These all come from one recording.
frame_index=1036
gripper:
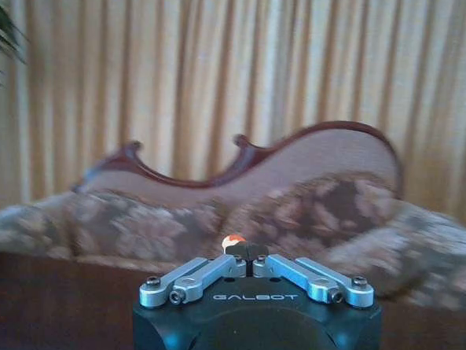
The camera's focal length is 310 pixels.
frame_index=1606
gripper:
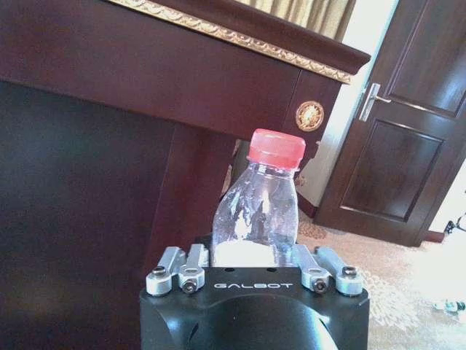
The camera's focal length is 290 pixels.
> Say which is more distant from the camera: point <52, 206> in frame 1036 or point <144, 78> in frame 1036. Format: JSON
{"value": "point <144, 78> in frame 1036"}
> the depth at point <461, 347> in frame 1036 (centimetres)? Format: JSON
{"value_cm": 32}
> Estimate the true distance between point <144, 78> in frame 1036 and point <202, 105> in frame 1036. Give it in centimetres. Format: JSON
{"value_cm": 44}
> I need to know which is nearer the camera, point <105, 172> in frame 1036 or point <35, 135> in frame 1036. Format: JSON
{"value": "point <105, 172> in frame 1036"}
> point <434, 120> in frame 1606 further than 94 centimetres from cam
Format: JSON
{"value": true}
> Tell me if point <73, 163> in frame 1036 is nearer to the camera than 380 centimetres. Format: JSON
{"value": true}
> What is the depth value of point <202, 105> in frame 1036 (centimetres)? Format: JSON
{"value_cm": 208}
